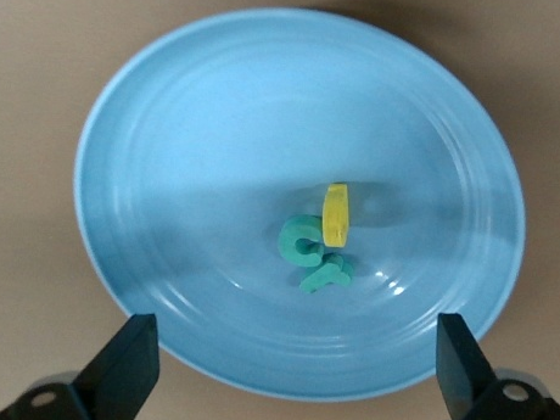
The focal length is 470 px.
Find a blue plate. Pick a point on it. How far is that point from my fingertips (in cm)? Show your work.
Where the fingertips would meet: at (299, 323), depth ≈ 16.4 cm
Blue plate: at (220, 134), depth ≈ 21.0 cm
Ahead = object depth - fingertip depth = 21.0 - 16.4 = 4.6 cm
Right of the fingertips ≈ -3.8 cm
Down from the fingertips ≈ -6.7 cm
Distance = √(ahead² + right² + down²) = √(4.6² + (-3.8)² + (-6.7)²) = 9.0 cm
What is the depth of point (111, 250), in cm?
22.5
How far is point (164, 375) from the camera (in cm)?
28.1
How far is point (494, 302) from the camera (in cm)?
20.8
